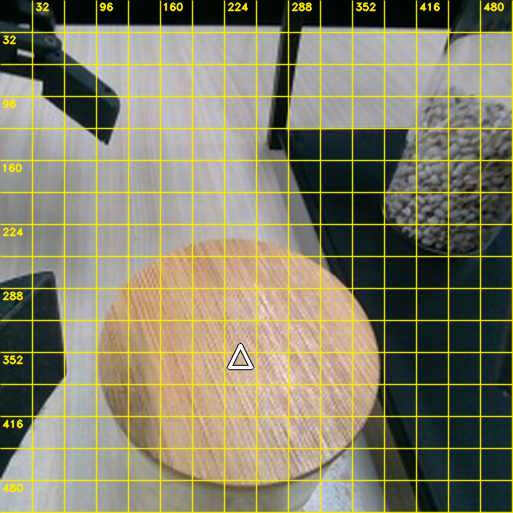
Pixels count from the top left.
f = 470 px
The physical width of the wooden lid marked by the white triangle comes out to 3 inches.
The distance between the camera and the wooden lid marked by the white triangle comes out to 6 inches.
